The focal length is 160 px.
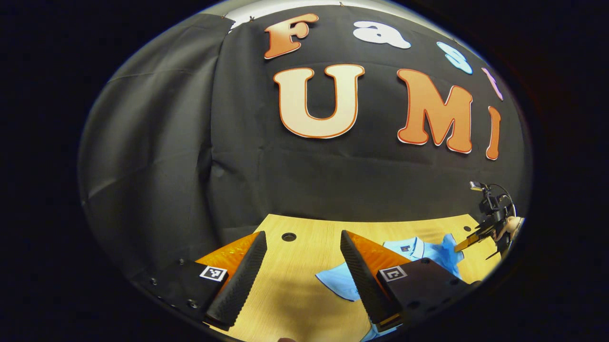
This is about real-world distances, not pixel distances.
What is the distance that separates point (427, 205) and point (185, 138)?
38.47 inches

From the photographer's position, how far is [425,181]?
435 millimetres

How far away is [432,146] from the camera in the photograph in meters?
0.372

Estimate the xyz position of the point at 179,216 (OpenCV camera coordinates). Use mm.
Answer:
(-472, 176, 409)

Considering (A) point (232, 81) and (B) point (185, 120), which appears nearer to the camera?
(B) point (185, 120)

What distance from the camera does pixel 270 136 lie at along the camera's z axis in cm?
57.3

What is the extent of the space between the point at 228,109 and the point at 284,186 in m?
0.435

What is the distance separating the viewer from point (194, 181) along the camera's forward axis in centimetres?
44.0

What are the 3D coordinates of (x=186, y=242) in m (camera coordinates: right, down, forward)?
(-0.480, 0.309, 0.415)

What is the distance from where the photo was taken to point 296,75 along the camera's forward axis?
445mm

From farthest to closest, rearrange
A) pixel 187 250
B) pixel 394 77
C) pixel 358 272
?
1. pixel 187 250
2. pixel 394 77
3. pixel 358 272

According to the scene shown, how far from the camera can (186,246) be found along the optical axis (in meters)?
0.415

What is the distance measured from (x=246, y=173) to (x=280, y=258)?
0.392 meters

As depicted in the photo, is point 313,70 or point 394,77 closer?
point 394,77

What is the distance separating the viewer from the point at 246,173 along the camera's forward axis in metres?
0.592

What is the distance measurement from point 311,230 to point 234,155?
17.89 inches

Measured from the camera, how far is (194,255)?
16.96 inches

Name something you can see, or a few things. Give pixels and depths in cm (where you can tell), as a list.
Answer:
- raised sleeve (446, 247)
- shirt (340, 282): 29.9 cm
